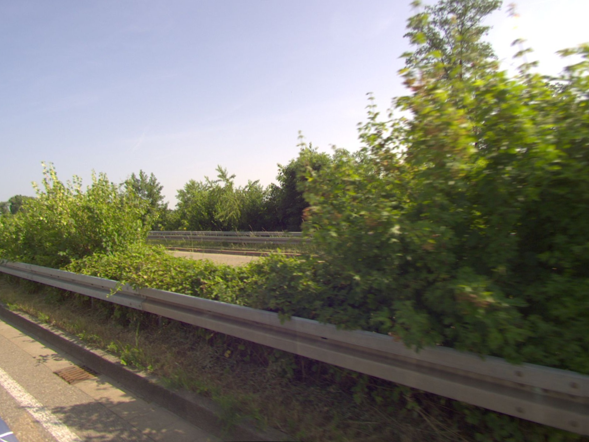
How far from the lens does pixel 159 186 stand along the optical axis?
3603cm

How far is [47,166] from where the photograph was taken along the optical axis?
5.96 meters

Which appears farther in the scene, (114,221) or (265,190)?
(265,190)

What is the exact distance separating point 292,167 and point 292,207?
84.3 inches

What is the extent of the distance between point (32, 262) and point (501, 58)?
7.99 metres

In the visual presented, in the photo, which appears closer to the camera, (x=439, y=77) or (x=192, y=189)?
(x=439, y=77)

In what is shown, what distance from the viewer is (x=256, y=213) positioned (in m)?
23.3

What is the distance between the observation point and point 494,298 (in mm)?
1737

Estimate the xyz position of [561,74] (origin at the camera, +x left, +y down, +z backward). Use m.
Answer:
(-1.79, -0.96, -2.62)

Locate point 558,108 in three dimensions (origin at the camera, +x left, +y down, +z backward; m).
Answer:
(-1.74, -0.72, -2.58)

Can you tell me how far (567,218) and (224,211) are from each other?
18.3 metres

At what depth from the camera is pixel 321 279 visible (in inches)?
423

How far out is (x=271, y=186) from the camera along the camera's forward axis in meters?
22.6

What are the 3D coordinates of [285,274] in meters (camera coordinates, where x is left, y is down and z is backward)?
(0.29, 1.68, -11.92)

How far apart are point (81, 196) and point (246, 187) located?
67.0ft

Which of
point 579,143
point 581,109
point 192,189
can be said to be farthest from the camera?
point 192,189

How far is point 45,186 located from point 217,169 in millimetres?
17474

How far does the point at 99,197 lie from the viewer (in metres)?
6.53

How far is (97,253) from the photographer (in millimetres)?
6002

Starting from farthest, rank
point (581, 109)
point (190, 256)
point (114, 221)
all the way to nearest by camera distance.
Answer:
point (114, 221), point (190, 256), point (581, 109)

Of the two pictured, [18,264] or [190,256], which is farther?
[18,264]

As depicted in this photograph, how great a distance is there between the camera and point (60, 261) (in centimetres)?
653

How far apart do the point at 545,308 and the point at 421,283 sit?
319 inches
